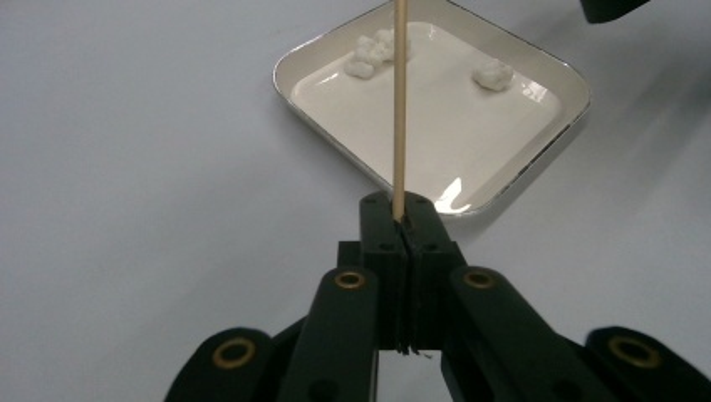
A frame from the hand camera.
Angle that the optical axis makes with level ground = 57 degrees
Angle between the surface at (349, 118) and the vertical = 89 degrees
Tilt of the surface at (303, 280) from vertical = 90 degrees
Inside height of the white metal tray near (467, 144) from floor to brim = 0.016 meters
